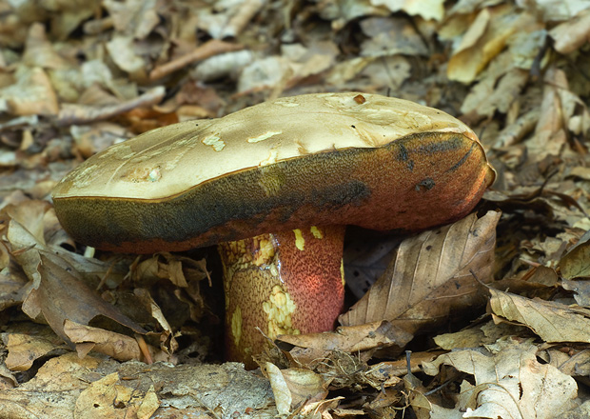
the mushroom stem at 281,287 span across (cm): 5
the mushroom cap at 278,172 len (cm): 14
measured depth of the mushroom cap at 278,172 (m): 0.26
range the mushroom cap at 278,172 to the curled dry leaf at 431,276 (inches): 4
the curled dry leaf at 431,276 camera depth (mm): 313
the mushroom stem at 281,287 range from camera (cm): 31
